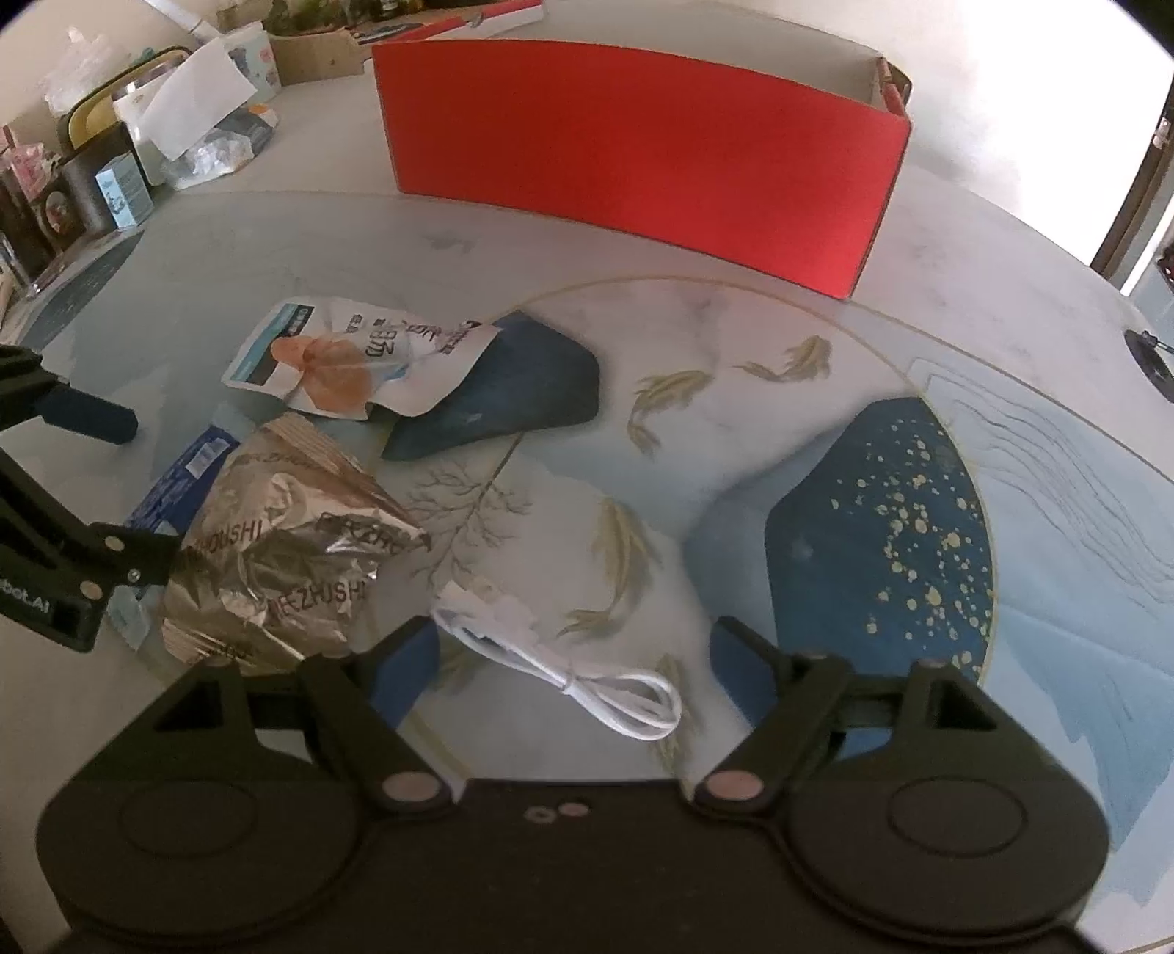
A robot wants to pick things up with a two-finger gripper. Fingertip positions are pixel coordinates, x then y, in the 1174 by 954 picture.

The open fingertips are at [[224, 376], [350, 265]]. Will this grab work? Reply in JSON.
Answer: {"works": false, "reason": "slips"}

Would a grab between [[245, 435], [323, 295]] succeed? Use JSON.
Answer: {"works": true}

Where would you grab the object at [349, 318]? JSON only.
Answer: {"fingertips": [[241, 431], [363, 296]]}

